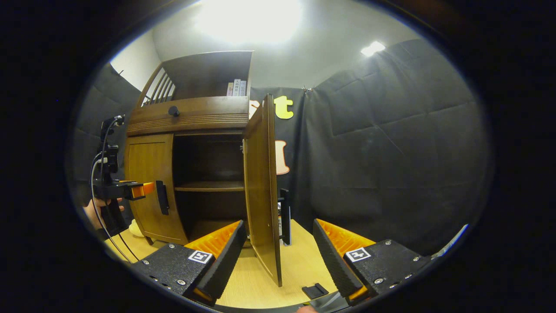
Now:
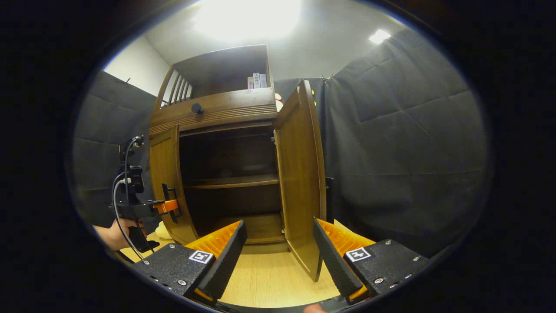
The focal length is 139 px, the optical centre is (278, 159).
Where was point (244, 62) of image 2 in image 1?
[228, 67]
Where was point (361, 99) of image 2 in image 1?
[337, 113]
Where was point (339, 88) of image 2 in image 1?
[317, 99]
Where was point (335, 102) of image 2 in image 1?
[312, 114]
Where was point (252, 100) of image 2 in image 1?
[226, 108]
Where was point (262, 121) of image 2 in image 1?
[234, 129]
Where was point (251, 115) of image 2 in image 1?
[223, 122]
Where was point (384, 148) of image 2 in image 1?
[354, 162]
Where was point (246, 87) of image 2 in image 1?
[225, 92]
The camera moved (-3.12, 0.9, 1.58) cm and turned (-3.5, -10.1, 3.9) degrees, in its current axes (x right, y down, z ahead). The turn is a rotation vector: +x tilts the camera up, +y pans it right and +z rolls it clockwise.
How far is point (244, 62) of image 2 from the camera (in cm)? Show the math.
In image 1: (228, 67)
Lens distortion: too large to triangulate
Depth ≈ 65.8 cm
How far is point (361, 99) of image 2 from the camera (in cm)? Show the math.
In image 1: (337, 113)
Lens distortion: too large to triangulate
Depth ≈ 78.7 cm
